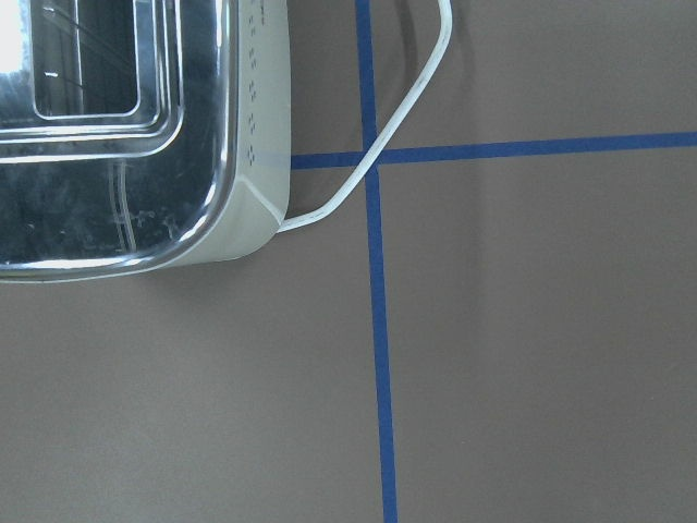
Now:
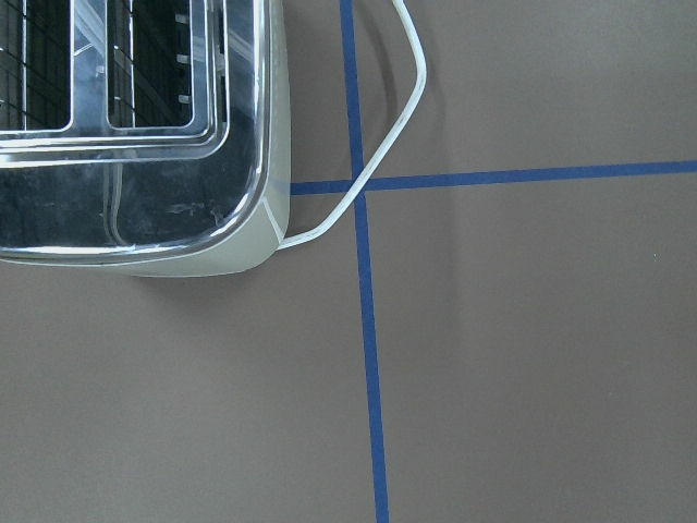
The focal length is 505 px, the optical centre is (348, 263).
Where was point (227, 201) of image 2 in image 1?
[182, 208]
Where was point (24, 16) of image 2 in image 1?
out of view
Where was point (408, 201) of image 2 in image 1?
[428, 176]
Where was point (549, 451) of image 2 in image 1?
[577, 458]
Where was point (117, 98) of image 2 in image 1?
[50, 75]
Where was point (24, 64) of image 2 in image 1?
out of view
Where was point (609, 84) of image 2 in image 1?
[676, 33]
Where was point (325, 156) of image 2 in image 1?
[332, 124]
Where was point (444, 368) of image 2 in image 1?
[463, 366]
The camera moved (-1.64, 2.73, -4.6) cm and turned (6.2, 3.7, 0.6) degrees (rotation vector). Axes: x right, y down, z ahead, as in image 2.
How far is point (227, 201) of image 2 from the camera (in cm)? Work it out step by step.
Match in image 1: (182, 208)
Lens distortion: small
Without the rotation = (182, 208) rotated by (-6.2, -3.7, -0.6) degrees = (146, 264)
Disparity in x = 146 − 227 = -81 px
Pixels from centre = 146 − 348 = -202 px
Depth = (focal length × move right − pixels from centre × move ahead) ÷ disparity = (505 × (-1.64) − (-202) × (-4.6)) ÷ (-81) = (-828.2 − 929.2) ÷ (-81) = -1757.4 ÷ (-81) = 21.7 cm
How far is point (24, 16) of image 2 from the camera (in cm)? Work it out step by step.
Match in image 1: out of view, so can't triangulate
Depth by eye ≈ 25.4 cm
